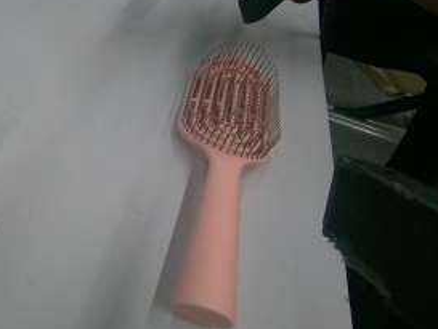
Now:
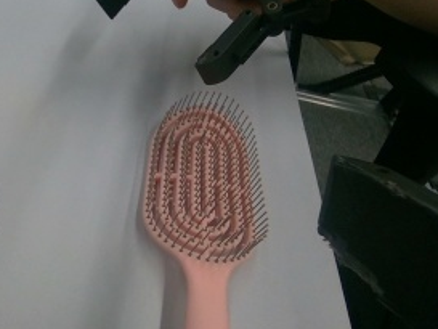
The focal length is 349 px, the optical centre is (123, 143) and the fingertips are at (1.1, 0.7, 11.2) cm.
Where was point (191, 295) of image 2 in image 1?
[210, 175]
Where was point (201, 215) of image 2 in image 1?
[226, 127]
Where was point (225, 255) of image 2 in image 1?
[242, 154]
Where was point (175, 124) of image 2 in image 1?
[211, 67]
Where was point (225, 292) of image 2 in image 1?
[238, 179]
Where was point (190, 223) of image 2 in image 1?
[216, 131]
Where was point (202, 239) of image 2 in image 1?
[225, 141]
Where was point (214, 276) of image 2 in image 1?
[231, 163]
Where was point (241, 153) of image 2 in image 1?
[265, 95]
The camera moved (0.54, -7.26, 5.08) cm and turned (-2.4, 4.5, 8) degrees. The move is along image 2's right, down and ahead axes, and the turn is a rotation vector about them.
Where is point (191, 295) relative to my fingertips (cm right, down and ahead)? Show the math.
In image 1: (210, 175)
Lens distortion: small
Without the rotation = (210, 175) rotated by (2.4, -4.5, -8) degrees = (184, 150)
Shift in y = 150 - 295 = -145 px
Pixels from centre = 150 - 143 = 7 px
Depth = (focal length * move down - pixels from centre * move ahead) / shift = (349 * (-7.26) - 7 * 5.08) / (-145) = (-2533.74 - 35.56) / (-145) = -2569.3 / (-145) = 17.7 cm
Right of the camera = (x - centre x) * depth / focal length = (191 - 123) * 17.7 / 349 = 3.4 cm
Down from the camera = (y - centre y) * depth / focal length = (295 - 143) * 17.7 / 349 = 7.7 cm
From the fingertips = (right, down, depth) - fingertips = (3.4, 7.7, 17.7) - (1.1, 0.7, 11.2) = (2.3, 7.0, 6.5) cm
Is that point where the fingertips would close? no
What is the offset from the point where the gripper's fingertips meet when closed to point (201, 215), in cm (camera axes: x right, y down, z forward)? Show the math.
In image 1: (226, 127)
Lens distortion: small
Without the rotation = (226, 127) rotated by (2.4, -4.5, -8) degrees = (193, 101)
Shift in y = 101 - 215 = -114 px
Pixels from centre = 101 - 143 = -42 px
Depth = (focal length * move down - pixels from centre * move ahead) / shift = (349 * (-7.26) - (-42) * 5.08) / (-114) = (-2533.74 - (-213.36)) / (-114) = -2320.38 / (-114) = 20.4 cm
Right of the camera = (x - centre x) * depth / focal length = (201 - 123) * 20.4 / 349 = 4.6 cm
Down from the camera = (y - centre y) * depth / focal length = (215 - 143) * 20.4 / 349 = 4.2 cm
From the fingertips = (right, down, depth) - fingertips = (4.6, 4.2, 20.4) - (1.1, 0.7, 11.2) = (3.5, 3.5, 9.2) cm
Is that point where the fingertips would close? no
